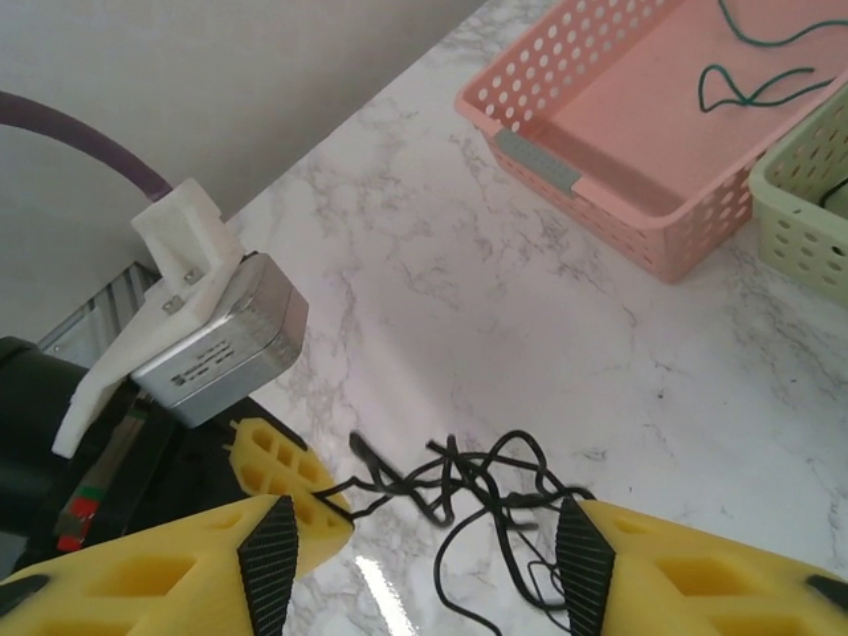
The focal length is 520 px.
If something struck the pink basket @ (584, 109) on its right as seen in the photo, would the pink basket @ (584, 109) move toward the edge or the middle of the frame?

the middle

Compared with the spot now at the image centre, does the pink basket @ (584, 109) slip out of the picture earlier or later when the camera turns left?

earlier

